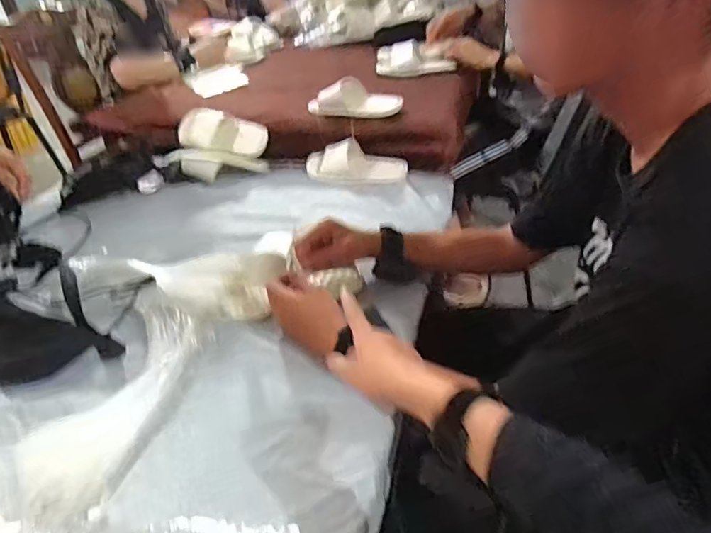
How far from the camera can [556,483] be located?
338mm

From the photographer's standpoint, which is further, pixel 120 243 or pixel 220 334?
pixel 120 243

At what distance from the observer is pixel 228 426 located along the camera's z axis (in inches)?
25.85

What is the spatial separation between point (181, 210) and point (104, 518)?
664 mm

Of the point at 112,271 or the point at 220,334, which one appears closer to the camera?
the point at 220,334

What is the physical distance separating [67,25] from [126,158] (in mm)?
844

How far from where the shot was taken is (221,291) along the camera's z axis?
799 mm

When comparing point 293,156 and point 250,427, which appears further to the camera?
point 293,156

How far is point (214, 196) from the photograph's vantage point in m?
1.129

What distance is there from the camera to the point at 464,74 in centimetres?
135.5

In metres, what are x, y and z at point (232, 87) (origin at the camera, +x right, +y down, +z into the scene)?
(-0.341, -0.498, 1.432)

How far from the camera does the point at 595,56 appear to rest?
1.565 ft

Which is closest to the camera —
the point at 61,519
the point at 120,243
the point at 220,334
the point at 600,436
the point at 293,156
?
the point at 61,519

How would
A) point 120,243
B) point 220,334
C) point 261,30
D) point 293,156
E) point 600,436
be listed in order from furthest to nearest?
point 261,30
point 293,156
point 120,243
point 220,334
point 600,436

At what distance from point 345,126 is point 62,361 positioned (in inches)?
28.61

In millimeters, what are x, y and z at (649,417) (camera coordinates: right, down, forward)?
(338, 174, 592)

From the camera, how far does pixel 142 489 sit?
58.9cm

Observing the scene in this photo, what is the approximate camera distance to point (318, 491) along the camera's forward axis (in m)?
0.581

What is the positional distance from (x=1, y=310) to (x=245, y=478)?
0.487 metres

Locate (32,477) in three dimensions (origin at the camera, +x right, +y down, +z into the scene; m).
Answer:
(-0.383, 0.250, 0.612)

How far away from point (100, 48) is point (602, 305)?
1.473 m

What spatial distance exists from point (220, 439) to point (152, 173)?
2.369ft

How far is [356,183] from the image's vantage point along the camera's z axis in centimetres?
108.5
